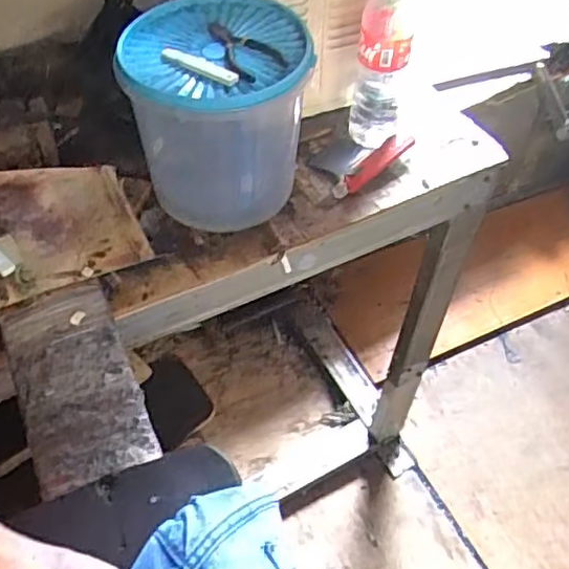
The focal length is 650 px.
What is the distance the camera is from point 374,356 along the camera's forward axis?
1554 mm

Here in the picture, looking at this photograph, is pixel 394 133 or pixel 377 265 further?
pixel 377 265

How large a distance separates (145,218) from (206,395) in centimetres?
81.3

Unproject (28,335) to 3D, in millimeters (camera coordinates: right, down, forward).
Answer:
(-233, 47, 593)

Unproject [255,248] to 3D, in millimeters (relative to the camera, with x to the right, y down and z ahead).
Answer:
(-33, -40, 725)

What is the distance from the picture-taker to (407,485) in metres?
1.421

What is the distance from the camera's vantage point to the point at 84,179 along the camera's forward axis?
699mm

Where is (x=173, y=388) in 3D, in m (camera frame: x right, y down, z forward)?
(-0.252, 0.235, 1.478)

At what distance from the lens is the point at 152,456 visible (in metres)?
0.529

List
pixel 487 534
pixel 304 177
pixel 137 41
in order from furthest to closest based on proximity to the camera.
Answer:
pixel 487 534
pixel 304 177
pixel 137 41

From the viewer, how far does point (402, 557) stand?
1341mm

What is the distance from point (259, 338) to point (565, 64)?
1157mm

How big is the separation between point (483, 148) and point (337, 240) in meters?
0.252

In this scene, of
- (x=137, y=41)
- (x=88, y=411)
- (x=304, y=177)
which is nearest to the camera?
(x=88, y=411)

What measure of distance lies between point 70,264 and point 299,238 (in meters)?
0.253

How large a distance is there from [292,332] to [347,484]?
365mm

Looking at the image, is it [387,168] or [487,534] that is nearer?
[387,168]

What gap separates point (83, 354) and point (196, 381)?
90.3 centimetres

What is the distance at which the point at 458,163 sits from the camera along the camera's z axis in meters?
0.833

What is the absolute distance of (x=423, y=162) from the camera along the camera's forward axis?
0.827 metres

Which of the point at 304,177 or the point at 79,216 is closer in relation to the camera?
the point at 79,216

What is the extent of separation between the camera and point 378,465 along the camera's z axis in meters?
1.433

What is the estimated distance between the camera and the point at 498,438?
4.951ft
